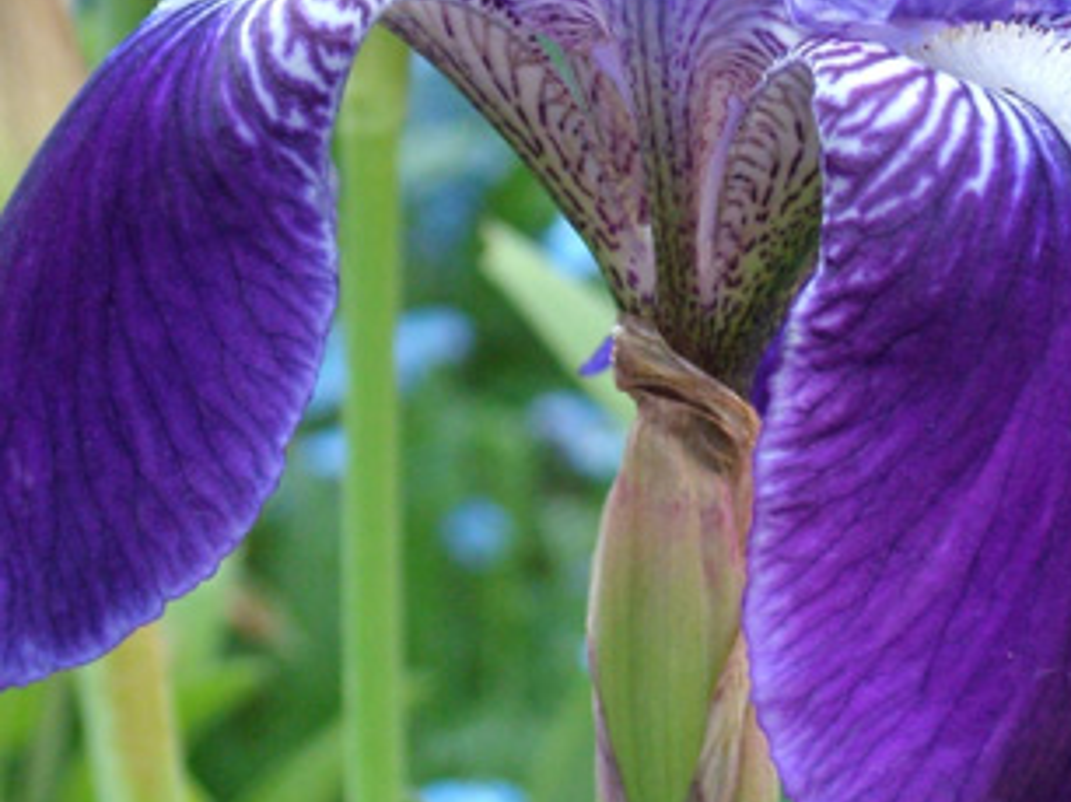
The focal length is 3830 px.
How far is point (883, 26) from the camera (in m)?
0.350
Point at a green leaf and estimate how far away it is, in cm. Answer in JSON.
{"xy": [554, 309], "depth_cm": 49.8}
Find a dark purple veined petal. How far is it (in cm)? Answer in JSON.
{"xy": [999, 513], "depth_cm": 32.1}
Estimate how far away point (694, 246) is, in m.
0.358
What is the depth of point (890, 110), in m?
0.335
